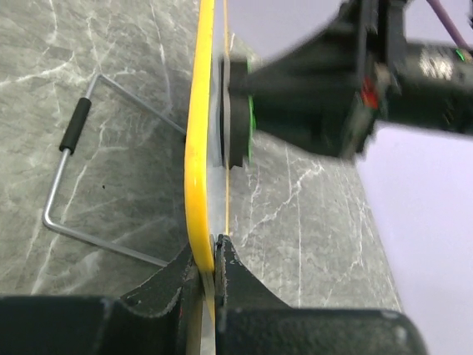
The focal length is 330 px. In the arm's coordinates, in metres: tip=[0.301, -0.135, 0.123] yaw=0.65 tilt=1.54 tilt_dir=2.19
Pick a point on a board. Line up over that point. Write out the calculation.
Board: pixel (197, 150)
Going straight down, the gripper lands at: (89, 298)
Gap right in the picture ≈ -0.046 m, after correcting for the viewing angle (in raw pixels, the point is right of the landing spot)
Gap up in the picture ≈ -0.004 m
Picture right, in the arm's axes = (cos(yaw), sin(yaw)) = (cos(0.65), sin(0.65)) = (0.796, 0.605)
Picture up, in the arm's axes = (-sin(yaw), cos(yaw)) = (-0.605, 0.796)
Move = gap right * picture right + gap up * picture up = -0.046 * (0.796, 0.605) + (-0.004) * (-0.605, 0.796) = (-0.034, -0.031) m
Goal = tip + move = (0.301, -0.135) + (-0.034, -0.031) = (0.267, -0.166) m
Length of the move = sqrt((-0.034)^2 + (-0.031)^2) = 0.046 m
Already lined up (within 0.02 m)? 0.046 >= 0.02, so no
